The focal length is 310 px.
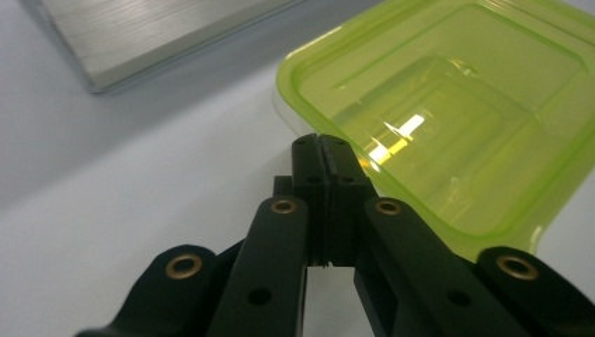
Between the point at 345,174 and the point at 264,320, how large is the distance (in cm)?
5.4

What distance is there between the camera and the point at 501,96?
7.50 inches

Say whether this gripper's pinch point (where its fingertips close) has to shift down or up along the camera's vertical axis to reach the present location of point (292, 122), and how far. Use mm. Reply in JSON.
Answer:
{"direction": "up", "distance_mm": 28}

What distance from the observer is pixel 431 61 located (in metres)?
0.205

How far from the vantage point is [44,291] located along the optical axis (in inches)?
4.97

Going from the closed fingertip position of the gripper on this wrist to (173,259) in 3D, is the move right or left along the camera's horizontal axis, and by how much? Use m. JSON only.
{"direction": "left", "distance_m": 0.036}

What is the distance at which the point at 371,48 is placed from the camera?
0.210 metres

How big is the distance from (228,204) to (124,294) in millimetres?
57

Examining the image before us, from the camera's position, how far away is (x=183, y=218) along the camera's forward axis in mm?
144

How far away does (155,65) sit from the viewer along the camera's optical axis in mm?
189

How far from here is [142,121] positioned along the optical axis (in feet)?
0.566

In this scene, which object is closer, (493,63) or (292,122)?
(292,122)

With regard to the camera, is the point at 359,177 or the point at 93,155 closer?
the point at 359,177

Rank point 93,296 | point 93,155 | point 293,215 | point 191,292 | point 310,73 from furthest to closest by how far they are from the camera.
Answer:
point 310,73, point 93,155, point 93,296, point 293,215, point 191,292

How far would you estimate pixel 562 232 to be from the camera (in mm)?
146

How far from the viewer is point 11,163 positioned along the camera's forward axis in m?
0.156

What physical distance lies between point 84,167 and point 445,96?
21.0 cm

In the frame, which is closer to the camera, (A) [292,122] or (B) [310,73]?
(A) [292,122]

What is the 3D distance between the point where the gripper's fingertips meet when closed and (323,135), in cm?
3.1

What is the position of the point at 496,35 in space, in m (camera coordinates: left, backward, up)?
(-0.144, -0.220, 0.097)

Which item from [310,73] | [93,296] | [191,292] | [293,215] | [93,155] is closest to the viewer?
[191,292]

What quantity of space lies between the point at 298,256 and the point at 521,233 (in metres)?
0.127

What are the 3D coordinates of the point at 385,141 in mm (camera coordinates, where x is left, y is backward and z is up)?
(-49, -171, 16)

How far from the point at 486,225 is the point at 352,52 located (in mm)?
135

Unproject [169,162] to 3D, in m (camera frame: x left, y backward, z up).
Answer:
(0.067, -0.160, 0.003)

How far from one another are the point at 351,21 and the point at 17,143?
0.723 feet

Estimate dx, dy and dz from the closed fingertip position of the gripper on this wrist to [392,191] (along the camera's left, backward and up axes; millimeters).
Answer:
(-35, -33, -9)
